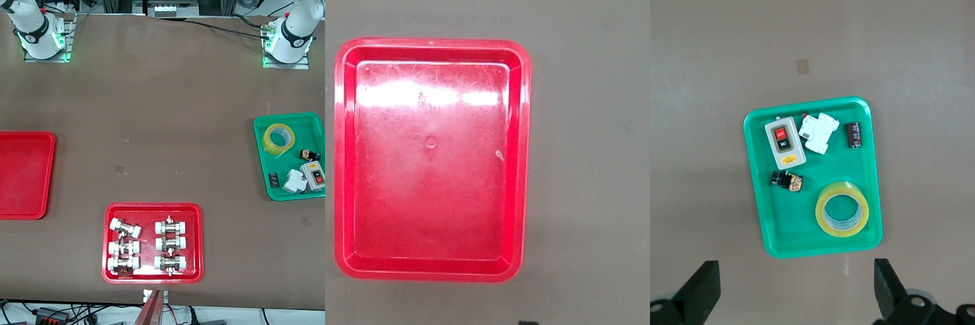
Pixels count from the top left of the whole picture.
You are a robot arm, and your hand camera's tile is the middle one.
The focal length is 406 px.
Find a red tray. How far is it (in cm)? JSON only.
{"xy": [430, 172], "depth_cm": 58.3}
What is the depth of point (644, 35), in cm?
55.9
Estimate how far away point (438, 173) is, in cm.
58.3
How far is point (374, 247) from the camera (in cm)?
59.5
